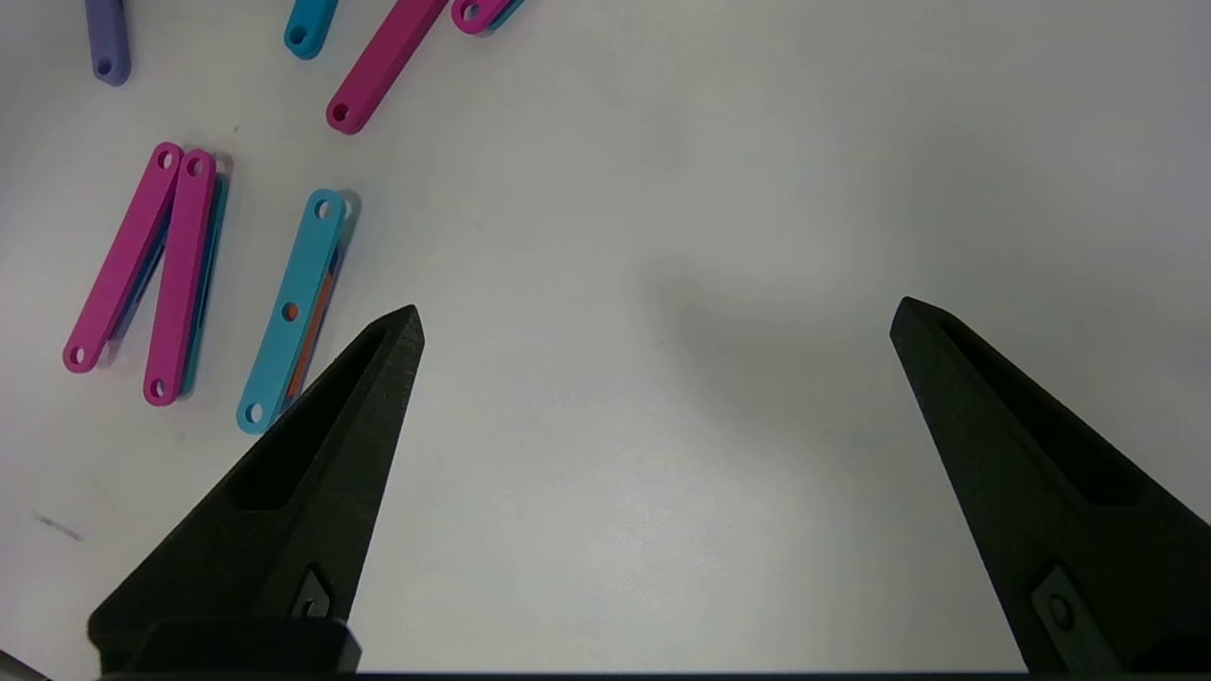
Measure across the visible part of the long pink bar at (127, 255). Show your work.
Actual span ≈ 12.9 cm
Endpoints: (75, 372), (177, 146)
Span in pixels = √((177 − 75)² + (372 − 146)²) = 248 px
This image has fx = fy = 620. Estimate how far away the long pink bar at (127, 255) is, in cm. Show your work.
Depth = focal length × actual span ÷ span in pixels = 620 × 12.9 ÷ 248 = 32.2 cm
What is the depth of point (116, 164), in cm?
33.7
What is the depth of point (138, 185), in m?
0.332
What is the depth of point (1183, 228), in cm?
21.1
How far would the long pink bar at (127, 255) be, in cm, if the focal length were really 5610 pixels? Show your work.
Depth = focal length × actual span ÷ span in pixels = 5610 × 12.9 ÷ 248 = 291.8 cm
